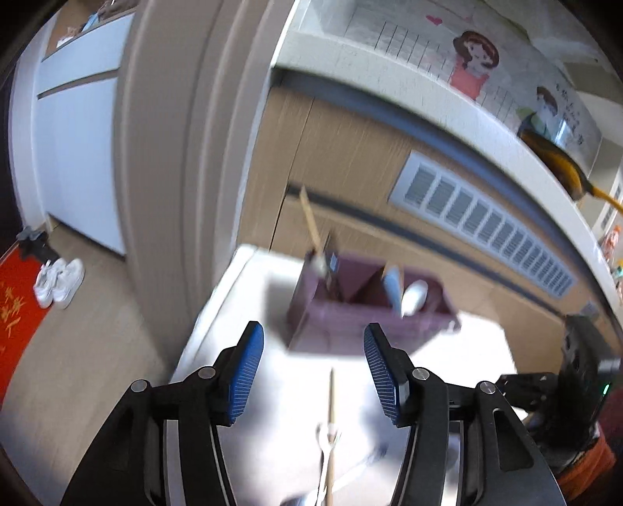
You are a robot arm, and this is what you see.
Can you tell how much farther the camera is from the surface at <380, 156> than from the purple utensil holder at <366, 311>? ~80 mm
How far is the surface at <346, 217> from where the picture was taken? ~357 mm
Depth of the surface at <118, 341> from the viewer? ~597 mm
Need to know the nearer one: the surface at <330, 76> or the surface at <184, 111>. the surface at <184, 111>
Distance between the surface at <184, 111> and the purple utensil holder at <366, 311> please ~252 mm
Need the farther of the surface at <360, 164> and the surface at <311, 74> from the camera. the surface at <360, 164>
